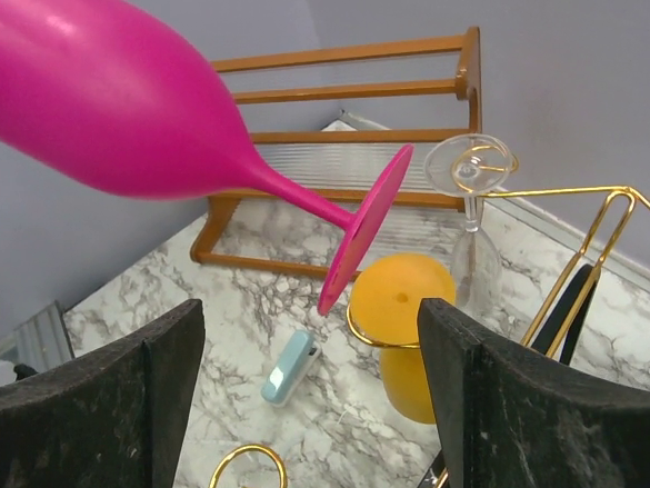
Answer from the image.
From the camera's viewpoint, the closer of the spot at (432, 15) and the spot at (402, 211) is the spot at (432, 15).
The spot at (558, 215) sits 26.0 in from the camera.
In the comparison between the spot at (127, 297) and the spot at (168, 447), the closer to the camera is the spot at (168, 447).
From the spot at (250, 371) to the spot at (290, 287) it is 6.0 in.
Along the camera's viewing axis, the spot at (250, 371) is 25.6 in out.
From where the picture was taken, the spot at (290, 287) is about 28.8 in away.
